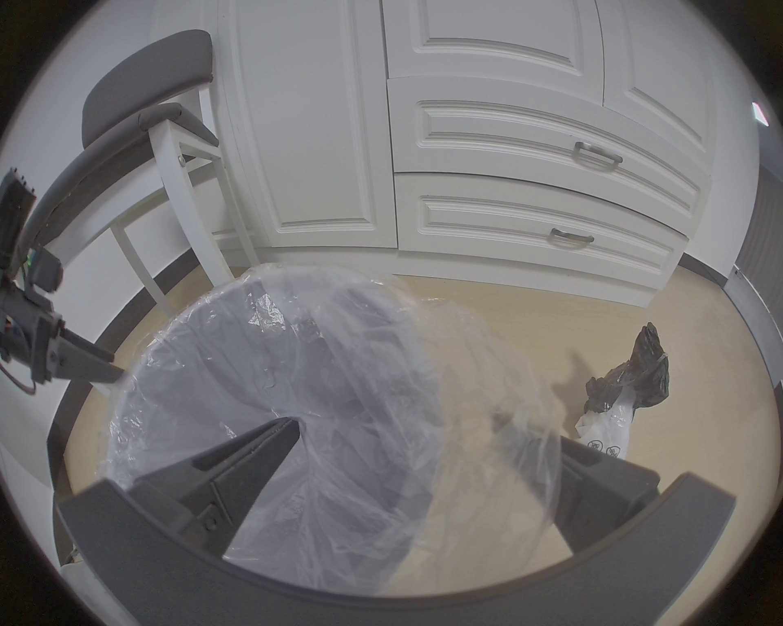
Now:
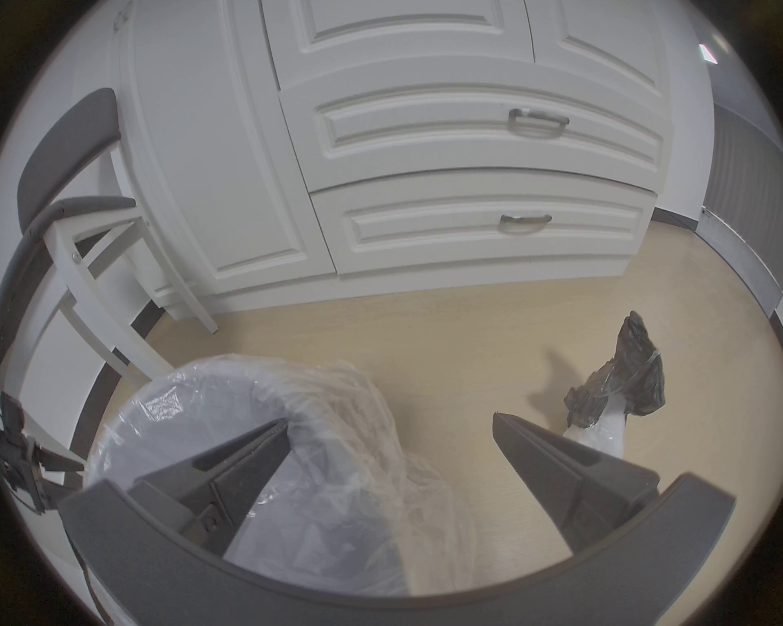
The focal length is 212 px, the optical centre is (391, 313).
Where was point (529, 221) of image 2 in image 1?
[574, 238]
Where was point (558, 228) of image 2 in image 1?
[597, 250]
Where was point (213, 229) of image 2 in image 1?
[289, 186]
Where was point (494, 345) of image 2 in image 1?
[527, 338]
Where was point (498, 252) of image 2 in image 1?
[542, 259]
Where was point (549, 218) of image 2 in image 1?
[592, 239]
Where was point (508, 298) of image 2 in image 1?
[543, 303]
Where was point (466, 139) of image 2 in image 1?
[536, 158]
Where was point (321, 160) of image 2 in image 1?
[412, 147]
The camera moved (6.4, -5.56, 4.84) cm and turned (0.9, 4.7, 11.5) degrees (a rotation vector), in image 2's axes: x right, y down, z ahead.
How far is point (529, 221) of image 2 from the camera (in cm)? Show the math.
In image 1: (574, 238)
Lens distortion: too large to triangulate
Estimated depth ≈ 34.5 cm
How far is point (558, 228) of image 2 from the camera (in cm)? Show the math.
In image 1: (597, 250)
Lens distortion: too large to triangulate
Estimated depth ≈ 35.2 cm
